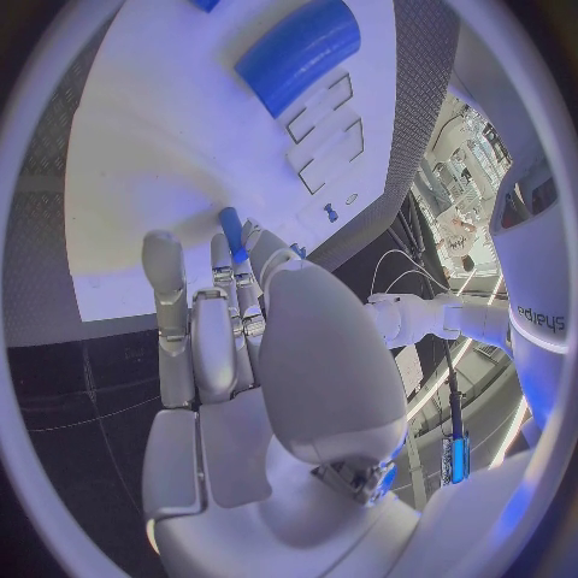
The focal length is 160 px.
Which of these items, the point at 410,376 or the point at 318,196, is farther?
the point at 410,376

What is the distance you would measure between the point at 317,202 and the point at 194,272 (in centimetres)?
17.7

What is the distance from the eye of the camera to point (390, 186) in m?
0.275

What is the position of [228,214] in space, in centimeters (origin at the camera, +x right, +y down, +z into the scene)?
(-4.7, -5.0, 12.9)

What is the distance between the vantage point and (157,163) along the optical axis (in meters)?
0.073

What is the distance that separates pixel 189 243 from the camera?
0.484 feet

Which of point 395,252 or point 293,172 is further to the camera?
point 395,252

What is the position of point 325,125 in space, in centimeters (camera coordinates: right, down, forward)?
(3.2, -9.9, 9.7)

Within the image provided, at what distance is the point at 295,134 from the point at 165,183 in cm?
9.7

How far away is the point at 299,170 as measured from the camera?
124 millimetres

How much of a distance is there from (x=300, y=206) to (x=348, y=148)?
0.276ft

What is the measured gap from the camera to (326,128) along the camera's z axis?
9.9 centimetres

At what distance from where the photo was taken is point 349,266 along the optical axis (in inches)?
29.31

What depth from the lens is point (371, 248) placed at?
0.705m

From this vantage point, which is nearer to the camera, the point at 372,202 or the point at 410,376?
the point at 372,202

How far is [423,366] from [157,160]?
1501mm

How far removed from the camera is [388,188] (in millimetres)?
278

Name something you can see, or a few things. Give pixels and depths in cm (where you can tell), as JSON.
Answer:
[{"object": "board", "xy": [157, 181], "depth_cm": 8.2}, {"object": "cylinder", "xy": [298, 54]}, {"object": "pin", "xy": [231, 235], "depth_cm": 12.4}]
